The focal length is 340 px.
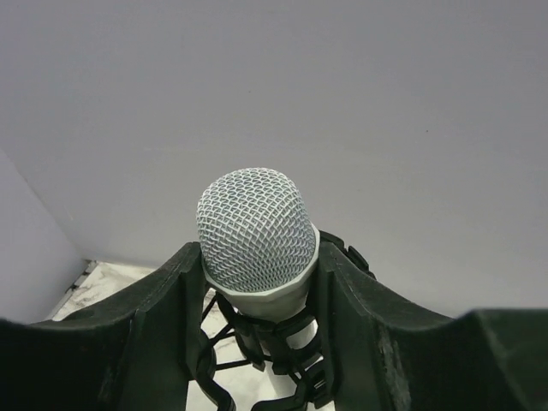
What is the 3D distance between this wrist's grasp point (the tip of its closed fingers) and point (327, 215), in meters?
0.256

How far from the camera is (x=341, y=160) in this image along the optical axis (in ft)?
1.126

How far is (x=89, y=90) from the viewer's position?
37.6 centimetres

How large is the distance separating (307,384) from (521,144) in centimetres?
27.6

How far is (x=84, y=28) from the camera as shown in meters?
0.327

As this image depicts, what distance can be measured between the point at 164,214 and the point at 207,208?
388mm

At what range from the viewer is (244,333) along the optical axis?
145 mm

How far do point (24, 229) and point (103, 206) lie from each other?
0.136 meters

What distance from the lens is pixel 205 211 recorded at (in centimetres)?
12.2

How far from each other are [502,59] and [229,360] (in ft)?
1.416

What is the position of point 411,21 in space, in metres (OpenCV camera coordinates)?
(0.100, -0.138, 0.247)

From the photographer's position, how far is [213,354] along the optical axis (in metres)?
0.147

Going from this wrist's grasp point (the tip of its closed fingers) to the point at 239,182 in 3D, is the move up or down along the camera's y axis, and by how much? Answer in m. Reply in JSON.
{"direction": "up", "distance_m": 0.029}

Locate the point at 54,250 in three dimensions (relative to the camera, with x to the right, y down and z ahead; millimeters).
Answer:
(-385, 75, 577)

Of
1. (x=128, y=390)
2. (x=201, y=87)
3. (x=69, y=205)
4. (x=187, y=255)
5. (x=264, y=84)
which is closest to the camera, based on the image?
(x=128, y=390)

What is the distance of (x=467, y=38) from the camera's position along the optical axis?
24.4 cm

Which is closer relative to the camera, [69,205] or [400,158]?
[400,158]

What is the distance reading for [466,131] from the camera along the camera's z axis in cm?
28.7

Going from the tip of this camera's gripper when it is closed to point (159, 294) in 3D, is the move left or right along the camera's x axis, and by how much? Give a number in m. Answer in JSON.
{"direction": "left", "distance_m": 0.025}

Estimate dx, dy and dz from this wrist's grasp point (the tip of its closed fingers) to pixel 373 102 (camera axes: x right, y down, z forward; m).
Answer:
(0.092, -0.112, 0.145)

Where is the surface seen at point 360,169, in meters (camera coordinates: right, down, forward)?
(0.085, -0.039, 0.343)

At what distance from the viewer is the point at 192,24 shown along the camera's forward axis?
0.295 m

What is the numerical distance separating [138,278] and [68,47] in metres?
0.362

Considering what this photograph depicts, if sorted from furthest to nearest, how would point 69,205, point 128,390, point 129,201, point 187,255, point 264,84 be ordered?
1. point 69,205
2. point 129,201
3. point 264,84
4. point 187,255
5. point 128,390

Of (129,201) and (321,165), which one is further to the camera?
(129,201)

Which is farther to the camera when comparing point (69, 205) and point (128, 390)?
point (69, 205)

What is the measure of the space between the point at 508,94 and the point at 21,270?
2.188 ft
